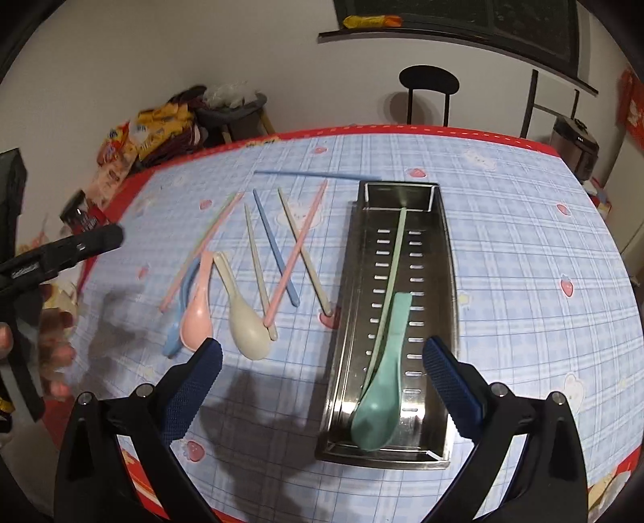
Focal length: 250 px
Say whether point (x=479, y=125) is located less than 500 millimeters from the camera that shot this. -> no
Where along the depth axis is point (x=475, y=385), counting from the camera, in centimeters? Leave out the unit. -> 6.7
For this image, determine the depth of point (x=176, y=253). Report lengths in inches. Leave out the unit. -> 13.4
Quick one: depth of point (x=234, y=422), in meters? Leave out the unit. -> 0.195
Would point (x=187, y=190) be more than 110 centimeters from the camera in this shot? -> no
